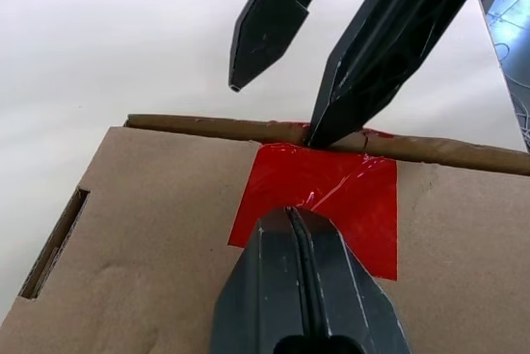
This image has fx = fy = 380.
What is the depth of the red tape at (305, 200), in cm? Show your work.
True size ≈ 4.3 cm
Edge pixels: (246, 188), (396, 221)
Size in the image = √((396 − 246)² + (221 − 188)²) = 154 px
Depth = focal length × true size / size in the image = 380 × 4.3 / 154 = 10.6 cm
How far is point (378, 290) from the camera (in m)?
0.07
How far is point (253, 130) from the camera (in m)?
0.13
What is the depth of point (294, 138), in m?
0.13
